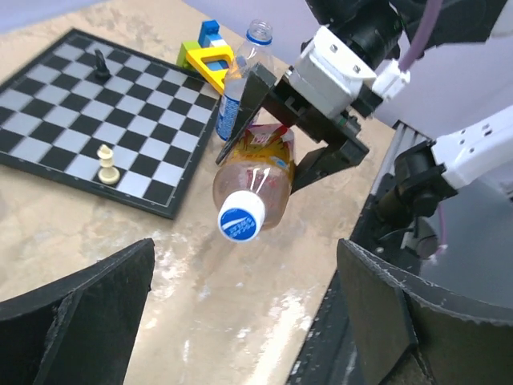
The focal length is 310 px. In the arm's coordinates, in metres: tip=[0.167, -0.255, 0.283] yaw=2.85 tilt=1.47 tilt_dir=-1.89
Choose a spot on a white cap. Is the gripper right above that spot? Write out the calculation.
White cap: pixel (241, 218)
Going straight down, the gripper lands at: (189, 348)
Error right in the picture ≈ 0.006 m
Error up in the picture ≈ 0.042 m
Picture right, in the arm's axes = (cos(yaw), sin(yaw)) = (cos(2.85), sin(2.85)) = (-0.958, 0.287)
Picture up, in the arm's axes = (-sin(yaw), cos(yaw)) = (-0.287, -0.958)
Move = error right × picture right + error up × picture up = 0.006 × (-0.958, 0.287) + 0.042 × (-0.287, -0.958) = (-0.018, -0.039) m
Goal = tip + move = (0.167, -0.255) + (-0.018, -0.039) = (0.149, -0.294) m
Length of the move = √((-0.018)² + (-0.039)²) = 0.043 m
Lined up (within 0.02 m)? 0.043 ≥ 0.02, so no
